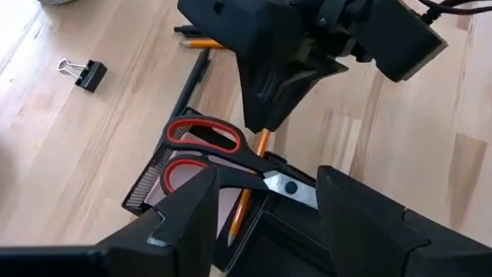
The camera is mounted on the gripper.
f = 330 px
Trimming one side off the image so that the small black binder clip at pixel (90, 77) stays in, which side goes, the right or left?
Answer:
Right
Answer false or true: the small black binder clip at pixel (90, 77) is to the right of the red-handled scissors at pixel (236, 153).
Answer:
False
